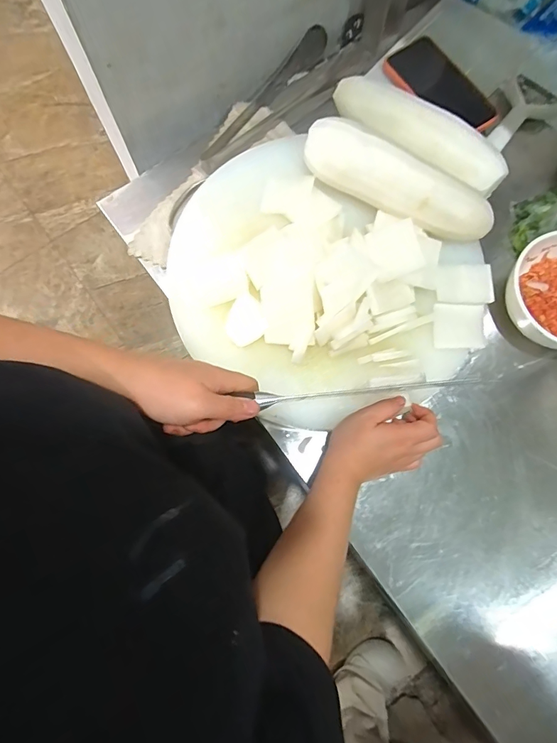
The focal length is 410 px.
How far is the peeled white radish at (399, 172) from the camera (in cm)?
47.3
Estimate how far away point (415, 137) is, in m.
0.51
